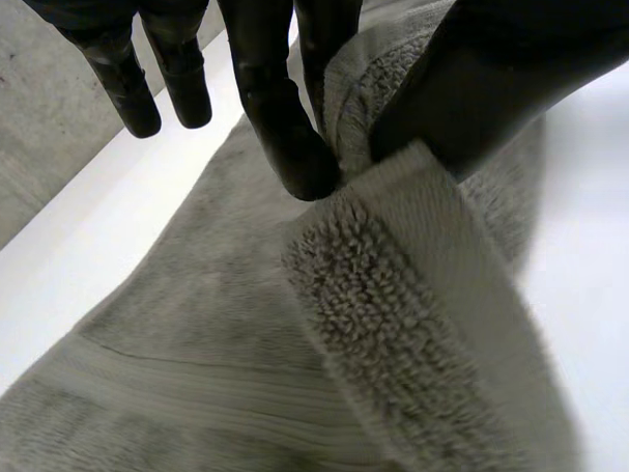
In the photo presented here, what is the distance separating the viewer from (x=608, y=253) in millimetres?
212

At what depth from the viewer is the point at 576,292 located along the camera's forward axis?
0.20 meters

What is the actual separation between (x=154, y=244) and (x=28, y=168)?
364 mm

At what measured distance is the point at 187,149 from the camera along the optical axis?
49.7cm

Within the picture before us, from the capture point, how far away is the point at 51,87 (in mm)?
618

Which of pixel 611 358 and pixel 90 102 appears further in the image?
pixel 90 102

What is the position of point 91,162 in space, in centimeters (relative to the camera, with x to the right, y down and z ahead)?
(-36.0, -11.9, 65.5)

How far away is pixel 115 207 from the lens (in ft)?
1.55

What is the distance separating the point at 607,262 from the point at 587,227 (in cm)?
2.6

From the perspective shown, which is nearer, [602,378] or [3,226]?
[602,378]

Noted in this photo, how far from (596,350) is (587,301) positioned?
0.091 feet

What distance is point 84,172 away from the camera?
631 mm

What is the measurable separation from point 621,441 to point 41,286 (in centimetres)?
48.4

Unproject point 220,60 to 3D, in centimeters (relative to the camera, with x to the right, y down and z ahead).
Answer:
(-16.9, -31.4, 72.9)

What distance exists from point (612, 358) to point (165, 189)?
1.351 feet

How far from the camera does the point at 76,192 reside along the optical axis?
1.914 ft

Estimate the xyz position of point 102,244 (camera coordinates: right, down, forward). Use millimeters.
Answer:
(-221, 9, 422)

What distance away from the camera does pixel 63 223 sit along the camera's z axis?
1.702ft

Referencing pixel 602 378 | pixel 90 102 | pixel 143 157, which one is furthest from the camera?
pixel 90 102

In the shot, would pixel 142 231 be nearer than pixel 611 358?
No

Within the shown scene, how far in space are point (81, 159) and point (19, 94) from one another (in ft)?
0.38

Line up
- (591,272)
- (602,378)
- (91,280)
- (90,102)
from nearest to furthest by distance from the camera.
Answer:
(602,378)
(591,272)
(91,280)
(90,102)

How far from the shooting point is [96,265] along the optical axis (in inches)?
15.57
